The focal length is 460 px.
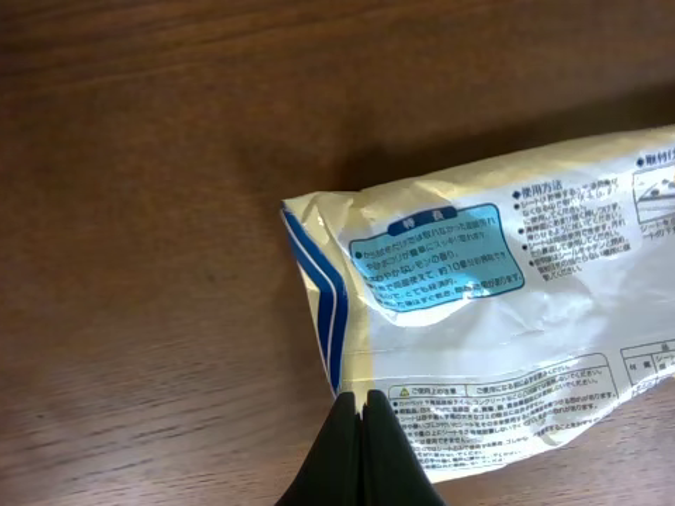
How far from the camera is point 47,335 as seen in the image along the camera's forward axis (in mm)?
206

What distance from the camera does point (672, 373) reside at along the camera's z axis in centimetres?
16.1

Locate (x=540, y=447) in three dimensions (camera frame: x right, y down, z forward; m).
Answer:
(0.079, 0.075, 0.171)

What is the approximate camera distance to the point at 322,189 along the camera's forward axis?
7.35 inches

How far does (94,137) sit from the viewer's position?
0.184m

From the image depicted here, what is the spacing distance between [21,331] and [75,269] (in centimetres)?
3.9

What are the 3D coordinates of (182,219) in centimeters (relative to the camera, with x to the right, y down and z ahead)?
(-6.3, -1.4, 19.1)

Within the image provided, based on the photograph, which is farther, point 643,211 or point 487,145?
point 487,145

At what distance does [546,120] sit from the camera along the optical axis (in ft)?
0.582

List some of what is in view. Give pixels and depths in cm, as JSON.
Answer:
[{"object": "packet", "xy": [547, 281], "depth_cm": 16.1}]

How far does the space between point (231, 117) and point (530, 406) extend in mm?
160

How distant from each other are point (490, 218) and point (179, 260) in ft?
0.416

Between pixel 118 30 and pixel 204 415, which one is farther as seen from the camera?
pixel 204 415

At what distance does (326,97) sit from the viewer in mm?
178

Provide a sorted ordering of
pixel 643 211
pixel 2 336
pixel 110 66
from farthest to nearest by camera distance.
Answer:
pixel 2 336
pixel 110 66
pixel 643 211

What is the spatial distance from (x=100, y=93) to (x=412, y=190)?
0.125m

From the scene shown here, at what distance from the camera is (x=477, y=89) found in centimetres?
17.5

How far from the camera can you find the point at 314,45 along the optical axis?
0.173 m
